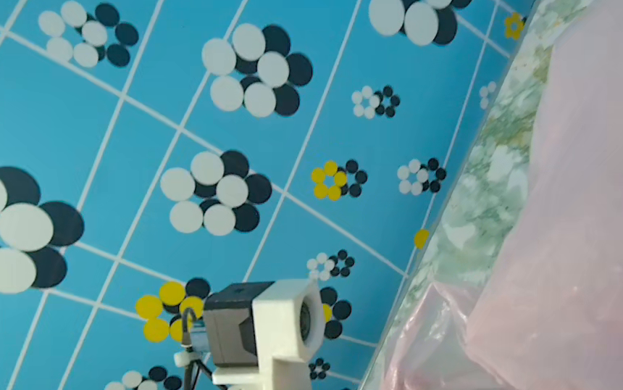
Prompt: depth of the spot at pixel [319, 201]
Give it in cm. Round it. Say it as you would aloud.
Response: sixty-four centimetres

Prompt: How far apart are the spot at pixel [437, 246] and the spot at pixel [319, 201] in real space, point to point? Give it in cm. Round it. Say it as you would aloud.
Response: sixteen centimetres

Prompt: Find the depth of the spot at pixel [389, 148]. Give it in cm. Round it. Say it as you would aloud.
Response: sixty-five centimetres

